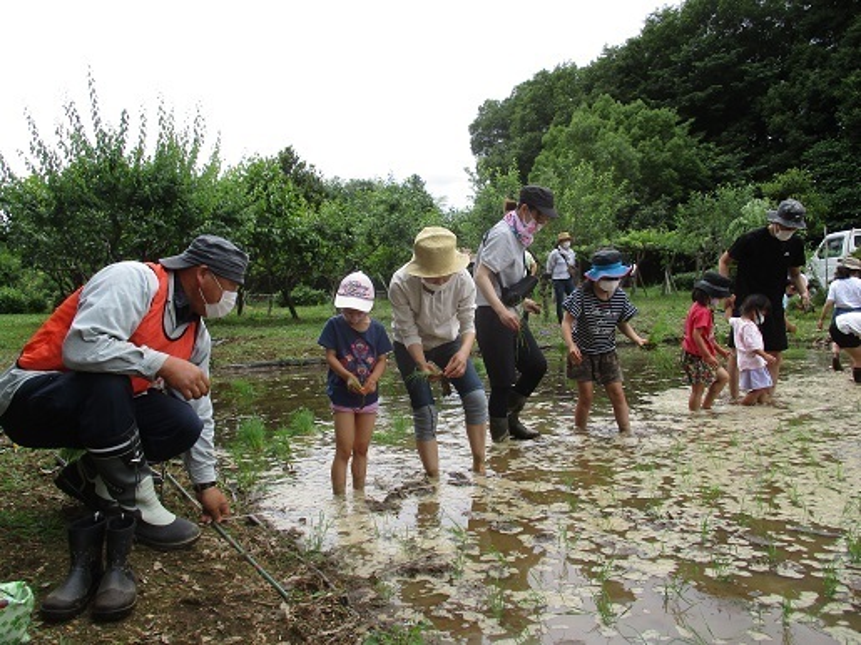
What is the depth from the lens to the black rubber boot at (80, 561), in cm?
246.7
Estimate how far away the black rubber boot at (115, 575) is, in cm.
244.9
